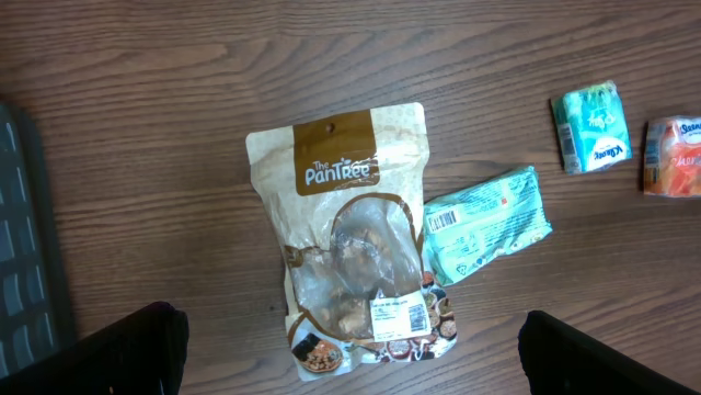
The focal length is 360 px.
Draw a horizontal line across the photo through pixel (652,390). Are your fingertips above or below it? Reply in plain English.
In the photo, the fingertips are above pixel (652,390).
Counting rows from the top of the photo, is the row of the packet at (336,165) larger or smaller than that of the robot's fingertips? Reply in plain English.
The row number is smaller for the packet at (336,165).
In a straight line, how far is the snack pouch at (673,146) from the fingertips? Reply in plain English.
Looks like 39.4 cm.
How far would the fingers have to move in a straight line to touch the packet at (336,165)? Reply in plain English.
Approximately 20.5 cm.
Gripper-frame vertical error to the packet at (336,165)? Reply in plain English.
Move the gripper 3.1 cm down.
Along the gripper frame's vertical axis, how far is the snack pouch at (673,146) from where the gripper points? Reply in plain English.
Move 3.0 cm down.
